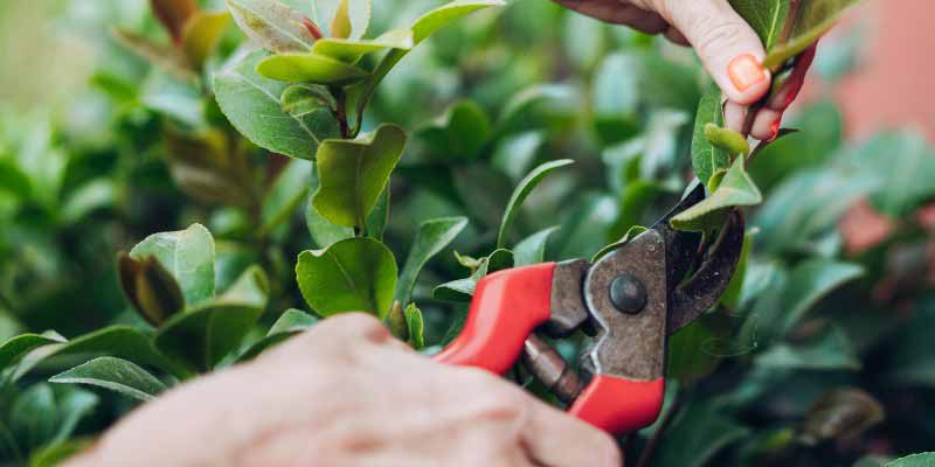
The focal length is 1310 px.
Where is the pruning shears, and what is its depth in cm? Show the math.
Pixel: (603, 313)
Endpoints: (442, 362), (739, 259)
Size in pixels = √((739 - 442)² + (362 - 259)²) = 314 px
Real size ≈ 12.1 cm
Depth = focal length × real size / size in pixels = 1310 × 12.1 / 314 = 50.5 cm
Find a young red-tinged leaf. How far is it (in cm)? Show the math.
Pixel: (203, 35)
Endpoints: (188, 62), (216, 12)
Size in pixels = √((216 - 188)² + (62 - 12)²) = 57 px
Real size ≈ 3.0 cm
Depth = focal length × real size / size in pixels = 1310 × 3.0 / 57 = 68.9 cm
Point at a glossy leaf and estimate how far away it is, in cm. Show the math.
Pixel: (269, 112)
Endpoints: (216, 74), (317, 146)
Size in pixels = √((317 - 216)² + (146 - 74)²) = 124 px
Real size ≈ 5.0 cm
Depth = focal length × real size / size in pixels = 1310 × 5.0 / 124 = 52.8 cm
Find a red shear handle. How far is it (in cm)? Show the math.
Pixel: (501, 318)
Endpoints: (462, 366), (549, 263)
Size in pixels = √((549 - 462)² + (366 - 263)²) = 135 px
Real size ≈ 5.1 cm
Depth = focal length × real size / size in pixels = 1310 × 5.1 / 135 = 49.5 cm
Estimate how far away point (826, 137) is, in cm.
82.3
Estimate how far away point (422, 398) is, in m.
0.433
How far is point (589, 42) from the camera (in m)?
0.883
